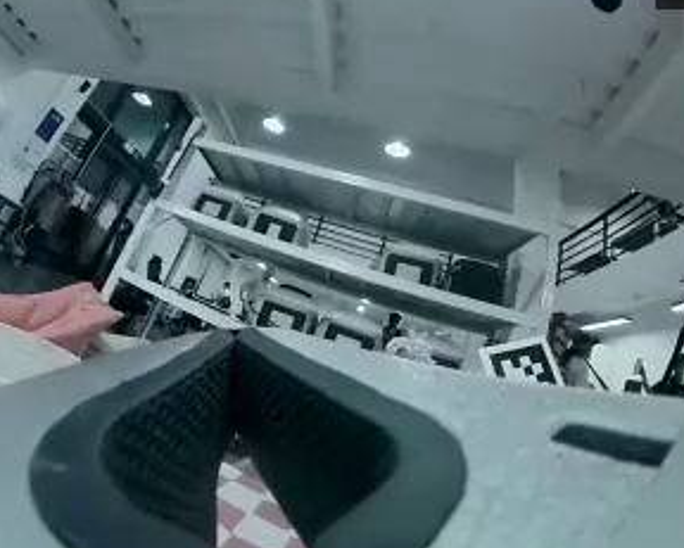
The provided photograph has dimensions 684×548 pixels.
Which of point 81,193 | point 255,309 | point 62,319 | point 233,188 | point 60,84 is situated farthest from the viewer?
point 81,193

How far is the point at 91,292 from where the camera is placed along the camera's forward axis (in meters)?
1.642

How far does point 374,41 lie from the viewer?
6.949 ft

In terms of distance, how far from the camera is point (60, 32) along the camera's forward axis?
2452 mm

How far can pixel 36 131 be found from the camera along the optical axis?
339.7 centimetres

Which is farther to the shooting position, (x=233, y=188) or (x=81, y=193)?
(x=81, y=193)

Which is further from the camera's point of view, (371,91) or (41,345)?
(371,91)

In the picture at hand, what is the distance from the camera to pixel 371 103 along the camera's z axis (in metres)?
2.552

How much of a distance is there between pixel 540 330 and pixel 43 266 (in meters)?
5.873

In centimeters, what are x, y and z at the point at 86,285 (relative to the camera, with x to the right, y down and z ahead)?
(-136.4, 15.0, 168.9)

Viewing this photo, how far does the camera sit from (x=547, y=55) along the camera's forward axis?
6.318 ft

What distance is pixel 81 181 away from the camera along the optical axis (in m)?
4.446

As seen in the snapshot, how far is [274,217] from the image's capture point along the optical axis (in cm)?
201.3

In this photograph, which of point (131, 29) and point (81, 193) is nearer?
point (131, 29)

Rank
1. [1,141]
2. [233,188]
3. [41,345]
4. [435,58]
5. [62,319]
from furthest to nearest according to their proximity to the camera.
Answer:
[1,141]
[233,188]
[435,58]
[62,319]
[41,345]

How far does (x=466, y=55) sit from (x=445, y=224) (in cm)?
111.2

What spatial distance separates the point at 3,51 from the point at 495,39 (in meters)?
5.136

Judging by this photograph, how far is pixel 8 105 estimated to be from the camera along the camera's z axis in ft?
9.217

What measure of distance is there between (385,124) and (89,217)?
4.946 m

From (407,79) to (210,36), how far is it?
63.88 inches

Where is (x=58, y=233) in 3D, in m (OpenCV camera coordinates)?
(-4.268, -0.356, 4.404)

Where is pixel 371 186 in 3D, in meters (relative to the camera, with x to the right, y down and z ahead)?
(0.163, -0.441, 1.863)

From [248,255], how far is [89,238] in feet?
14.572
